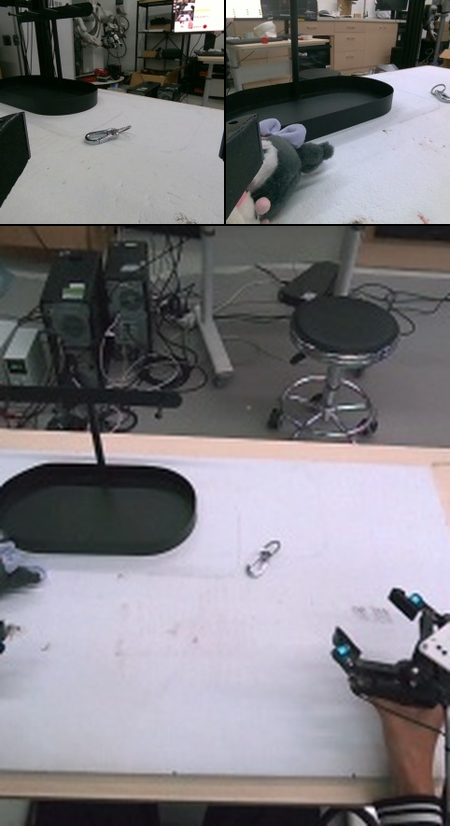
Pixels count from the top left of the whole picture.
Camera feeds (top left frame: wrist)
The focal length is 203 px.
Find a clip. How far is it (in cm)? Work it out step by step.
Location: (106, 134)
Opposite edges: (85, 140), (123, 132)
Apparent size = sqrt((123 - 85)^2 + (140 - 132)^2) = 39 px
Actual size ≈ 5.6 cm
Distance from the camera = focal length * actual size / apparent size = 203 * 5.6 / 39 = 29.1 cm
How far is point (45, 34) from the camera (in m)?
1.331
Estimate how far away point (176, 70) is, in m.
2.612
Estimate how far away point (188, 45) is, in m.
2.931
